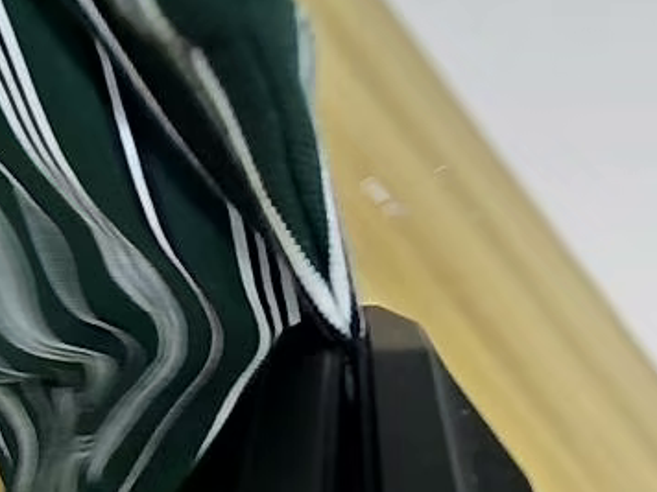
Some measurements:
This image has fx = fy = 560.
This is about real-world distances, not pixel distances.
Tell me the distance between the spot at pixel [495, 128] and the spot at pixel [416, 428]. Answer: Approx. 49.4 cm.
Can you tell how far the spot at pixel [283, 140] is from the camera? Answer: Approx. 7.6 cm.
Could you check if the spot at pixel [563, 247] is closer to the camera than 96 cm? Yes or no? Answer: Yes.
